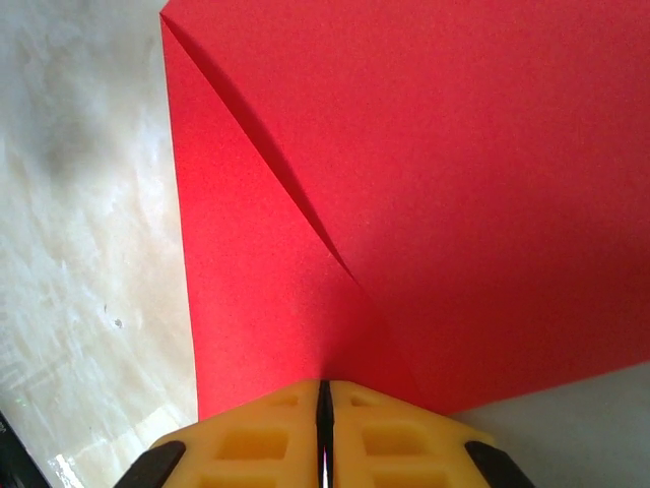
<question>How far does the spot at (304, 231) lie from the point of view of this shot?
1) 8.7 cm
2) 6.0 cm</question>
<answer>1)</answer>
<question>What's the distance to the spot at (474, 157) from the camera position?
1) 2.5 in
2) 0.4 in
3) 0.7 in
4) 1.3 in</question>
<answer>1)</answer>
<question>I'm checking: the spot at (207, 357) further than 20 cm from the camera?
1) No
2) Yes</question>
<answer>1)</answer>
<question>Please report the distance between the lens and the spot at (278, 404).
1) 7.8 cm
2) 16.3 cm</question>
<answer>1)</answer>
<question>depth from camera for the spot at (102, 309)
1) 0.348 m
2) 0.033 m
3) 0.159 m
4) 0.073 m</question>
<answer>3)</answer>
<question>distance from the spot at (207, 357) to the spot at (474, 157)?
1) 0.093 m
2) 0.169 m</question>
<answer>1)</answer>
